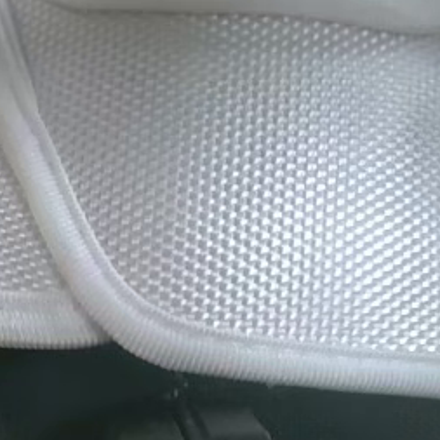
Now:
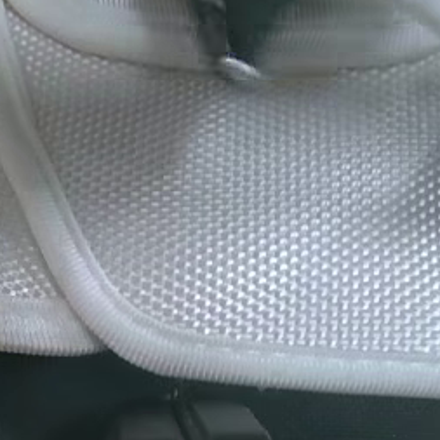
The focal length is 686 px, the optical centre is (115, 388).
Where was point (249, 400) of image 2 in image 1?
[251, 400]
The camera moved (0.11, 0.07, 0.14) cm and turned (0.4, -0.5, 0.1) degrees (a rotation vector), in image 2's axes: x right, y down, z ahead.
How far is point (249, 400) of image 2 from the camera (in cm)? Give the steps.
In image 1: (251, 400)
Lens distortion: small
With the camera's turn undone = (251, 400) rotated by (-0.4, 0.5, -0.1) degrees = (257, 405)
Disparity in x = 257 − 249 = 8 px, too small to triangulate
Estimated depth ≈ 9.4 cm
